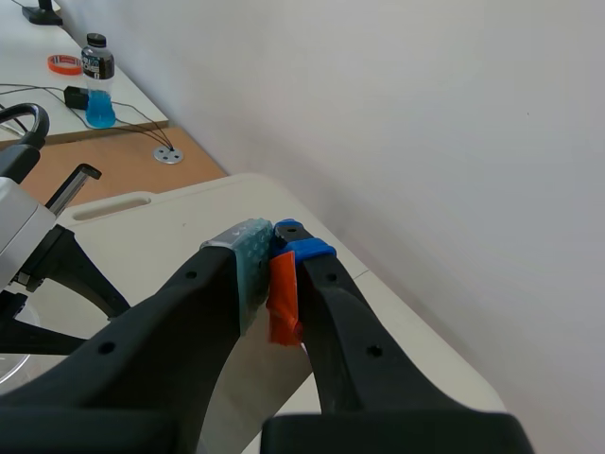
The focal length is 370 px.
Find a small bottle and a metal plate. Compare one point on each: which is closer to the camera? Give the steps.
Small bottle: at (97, 59), depth: about 82.8 cm
Metal plate: at (164, 155), depth: about 96.1 cm
Depths: 82.8 < 96.1
Closer to the camera: small bottle
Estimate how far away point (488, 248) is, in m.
0.571
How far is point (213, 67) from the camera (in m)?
0.887
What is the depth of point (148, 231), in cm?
49.4
